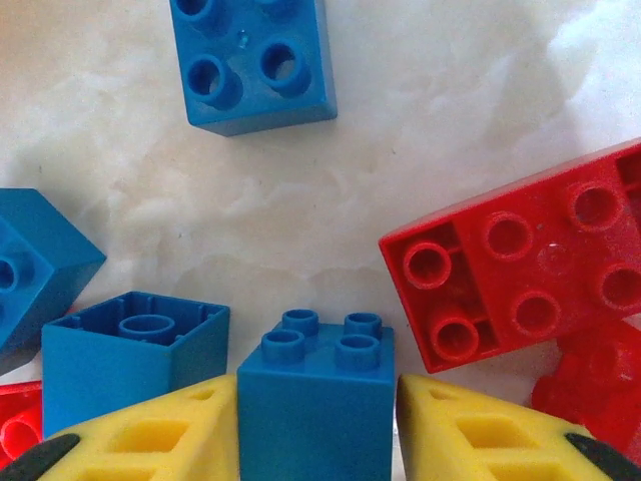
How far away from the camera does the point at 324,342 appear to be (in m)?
0.093

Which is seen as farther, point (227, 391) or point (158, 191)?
point (158, 191)

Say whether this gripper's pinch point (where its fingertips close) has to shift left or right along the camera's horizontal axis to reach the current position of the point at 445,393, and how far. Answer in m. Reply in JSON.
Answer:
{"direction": "right", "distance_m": 0.025}

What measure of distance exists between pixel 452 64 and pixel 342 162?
35 millimetres

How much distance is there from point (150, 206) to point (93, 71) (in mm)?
41

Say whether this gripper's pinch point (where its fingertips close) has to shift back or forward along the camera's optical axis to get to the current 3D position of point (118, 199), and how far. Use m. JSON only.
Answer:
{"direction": "forward", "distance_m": 0.021}

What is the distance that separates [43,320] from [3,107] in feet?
0.214

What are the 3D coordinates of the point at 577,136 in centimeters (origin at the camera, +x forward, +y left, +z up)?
(9.1, -6.0, 2.5)

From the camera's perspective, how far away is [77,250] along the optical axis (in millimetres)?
111

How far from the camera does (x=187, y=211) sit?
11.1 cm

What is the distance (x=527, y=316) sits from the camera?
78 mm

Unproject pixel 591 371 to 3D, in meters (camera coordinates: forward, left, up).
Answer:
(0.084, -0.058, -0.027)

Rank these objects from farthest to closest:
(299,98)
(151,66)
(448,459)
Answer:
(151,66) > (299,98) > (448,459)

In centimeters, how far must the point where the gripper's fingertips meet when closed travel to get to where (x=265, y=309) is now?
2.9

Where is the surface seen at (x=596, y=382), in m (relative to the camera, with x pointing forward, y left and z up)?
(0.083, -0.058, -0.029)

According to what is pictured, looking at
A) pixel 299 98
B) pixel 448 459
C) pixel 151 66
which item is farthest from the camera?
pixel 151 66

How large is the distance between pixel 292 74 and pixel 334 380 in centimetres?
6.0

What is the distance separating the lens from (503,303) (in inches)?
3.09

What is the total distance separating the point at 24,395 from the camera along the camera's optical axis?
10.2 cm

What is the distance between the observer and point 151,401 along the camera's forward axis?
7.6cm

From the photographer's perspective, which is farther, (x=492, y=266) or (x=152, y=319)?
(x=152, y=319)

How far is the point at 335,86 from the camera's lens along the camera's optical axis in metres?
0.100

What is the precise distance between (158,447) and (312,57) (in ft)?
0.266

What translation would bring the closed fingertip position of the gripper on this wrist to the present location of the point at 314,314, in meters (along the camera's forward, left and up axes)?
(0.007, 0.002, 0.018)

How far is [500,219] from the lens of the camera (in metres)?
0.075

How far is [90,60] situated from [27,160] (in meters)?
0.037

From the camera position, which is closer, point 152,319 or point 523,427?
point 523,427
